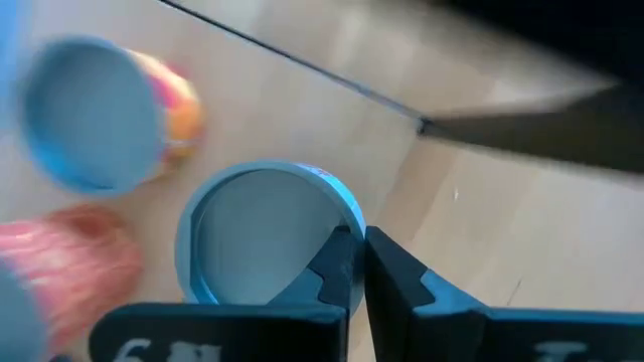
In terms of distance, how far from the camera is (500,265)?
205 mm

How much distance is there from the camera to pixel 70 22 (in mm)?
154

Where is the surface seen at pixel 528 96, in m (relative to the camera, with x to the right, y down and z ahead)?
(0.117, -0.051, 0.185)

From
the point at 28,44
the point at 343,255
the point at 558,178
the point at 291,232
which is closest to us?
the point at 343,255

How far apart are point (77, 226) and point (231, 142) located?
0.081m

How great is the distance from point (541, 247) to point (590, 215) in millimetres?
33

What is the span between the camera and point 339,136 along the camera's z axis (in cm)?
15.5

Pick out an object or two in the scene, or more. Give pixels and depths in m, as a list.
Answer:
- blue can (264, 236): 0.118 m
- red-labelled can (69, 262): 0.134 m

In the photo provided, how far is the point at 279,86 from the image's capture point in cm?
15.2

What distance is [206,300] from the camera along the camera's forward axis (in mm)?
119

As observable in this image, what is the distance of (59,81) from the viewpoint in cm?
12.8

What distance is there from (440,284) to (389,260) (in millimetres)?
14

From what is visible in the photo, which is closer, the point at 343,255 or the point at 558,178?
the point at 343,255

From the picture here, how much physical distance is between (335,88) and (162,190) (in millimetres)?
101

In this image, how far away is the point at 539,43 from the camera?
0.180 metres

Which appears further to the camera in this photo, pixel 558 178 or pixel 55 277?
pixel 558 178

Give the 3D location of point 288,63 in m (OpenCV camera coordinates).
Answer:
(-0.017, -0.056, 0.150)

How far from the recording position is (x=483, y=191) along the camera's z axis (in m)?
0.198
